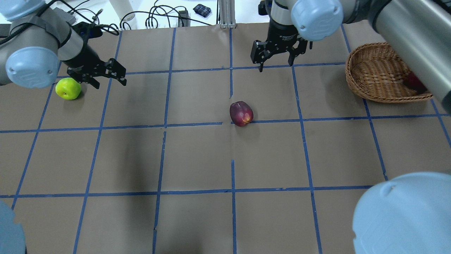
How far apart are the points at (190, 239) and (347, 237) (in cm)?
46.0
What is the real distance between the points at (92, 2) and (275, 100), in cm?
112.4
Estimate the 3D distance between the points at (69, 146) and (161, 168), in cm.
35.3
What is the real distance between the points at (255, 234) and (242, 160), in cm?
22.8
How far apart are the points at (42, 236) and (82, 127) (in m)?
0.368
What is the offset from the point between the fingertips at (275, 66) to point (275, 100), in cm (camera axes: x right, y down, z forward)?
3.7, 8.1, 18.6
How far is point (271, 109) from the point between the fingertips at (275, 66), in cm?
20.8
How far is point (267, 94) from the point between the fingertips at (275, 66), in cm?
21.1
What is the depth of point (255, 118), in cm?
88.6
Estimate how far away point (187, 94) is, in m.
0.946
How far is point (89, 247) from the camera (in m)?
0.741
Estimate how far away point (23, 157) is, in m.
0.870
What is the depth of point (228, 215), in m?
0.759
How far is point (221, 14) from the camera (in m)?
0.998
